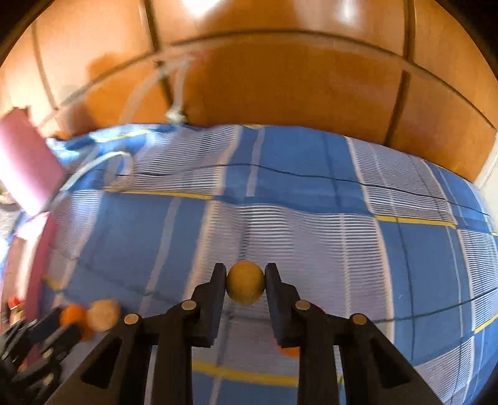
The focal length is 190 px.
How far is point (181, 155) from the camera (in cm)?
25.5
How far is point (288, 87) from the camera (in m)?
0.233
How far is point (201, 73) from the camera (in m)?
0.230
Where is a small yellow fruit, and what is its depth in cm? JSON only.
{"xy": [244, 279], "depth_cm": 10.3}
